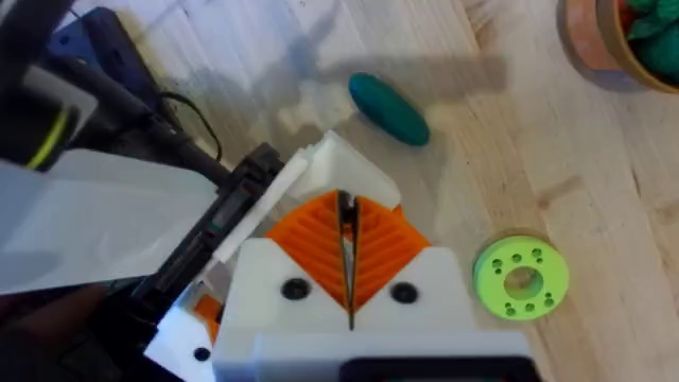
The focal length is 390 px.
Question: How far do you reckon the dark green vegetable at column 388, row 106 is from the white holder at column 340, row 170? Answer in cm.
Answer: Roughly 15.5 centimeters.

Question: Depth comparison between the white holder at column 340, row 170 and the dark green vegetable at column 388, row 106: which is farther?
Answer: The dark green vegetable, I'd say.

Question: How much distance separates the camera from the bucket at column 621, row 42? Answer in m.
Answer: The depth is 0.250 meters.

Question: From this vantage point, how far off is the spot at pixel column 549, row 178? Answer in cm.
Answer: Estimated at 37.5 centimeters.

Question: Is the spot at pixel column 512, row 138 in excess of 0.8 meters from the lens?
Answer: Nope.

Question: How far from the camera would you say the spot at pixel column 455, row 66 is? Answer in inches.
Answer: That's 13.9 inches.

